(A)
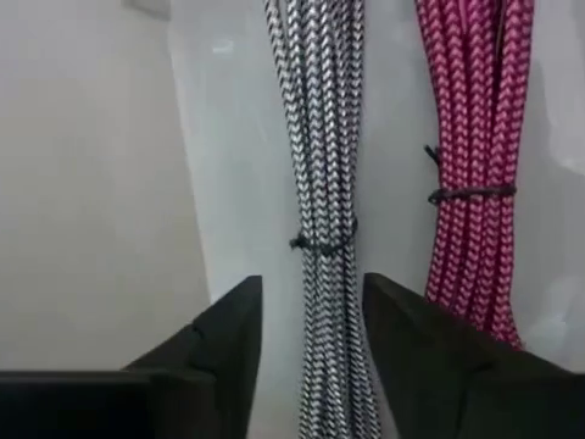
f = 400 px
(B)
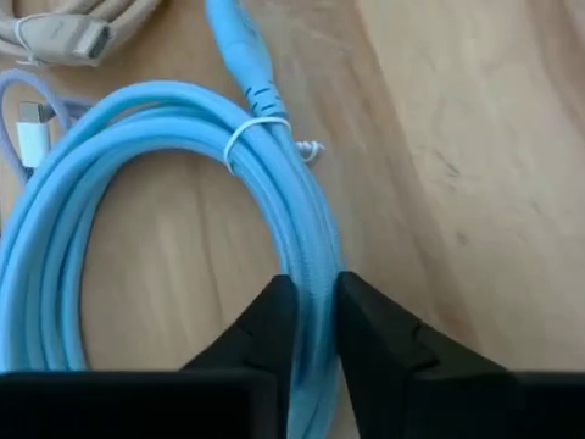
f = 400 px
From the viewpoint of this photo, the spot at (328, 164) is 11.7 cm away.
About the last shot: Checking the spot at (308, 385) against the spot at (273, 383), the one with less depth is the spot at (273, 383).
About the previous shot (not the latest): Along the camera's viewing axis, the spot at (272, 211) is 13.7 cm out.
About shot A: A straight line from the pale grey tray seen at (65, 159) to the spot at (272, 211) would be 6.6 cm long.
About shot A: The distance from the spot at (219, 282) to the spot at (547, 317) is 10.6 cm.
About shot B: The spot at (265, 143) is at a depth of 10.7 cm.
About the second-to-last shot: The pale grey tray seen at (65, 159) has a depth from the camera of 9.9 cm.
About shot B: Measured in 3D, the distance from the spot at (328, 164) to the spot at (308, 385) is 6.2 cm.
